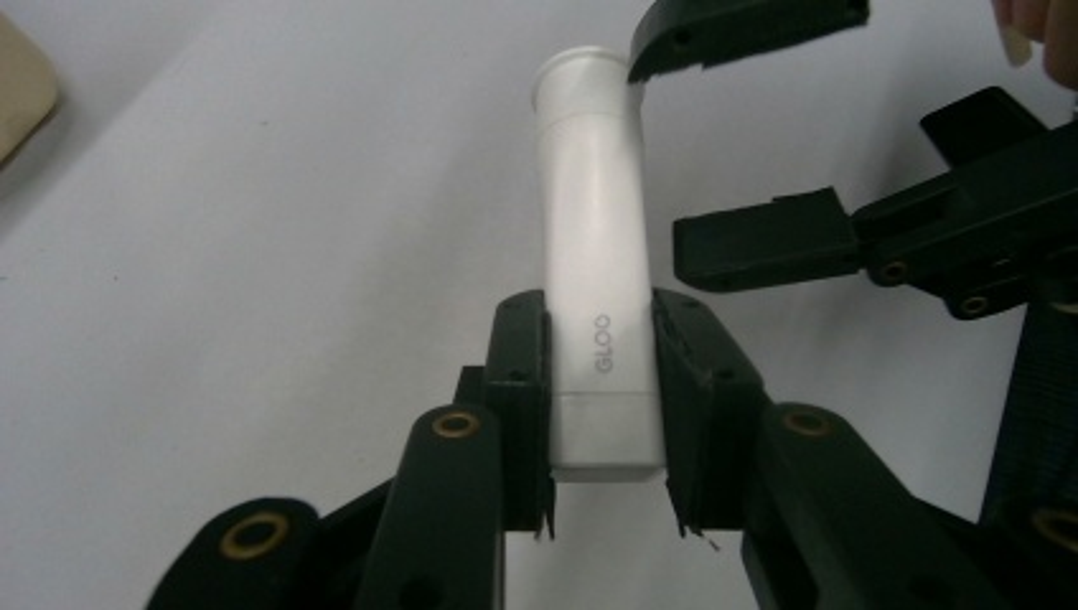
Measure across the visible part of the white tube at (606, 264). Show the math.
True size ~ 1.6 cm
Endpoints: (548, 267), (647, 262)
Size in pixels = sqrt((647 - 548)**2 + (267 - 262)**2) = 99 px
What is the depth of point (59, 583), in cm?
16.3
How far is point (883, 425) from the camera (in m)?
0.184
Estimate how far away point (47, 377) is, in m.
0.183
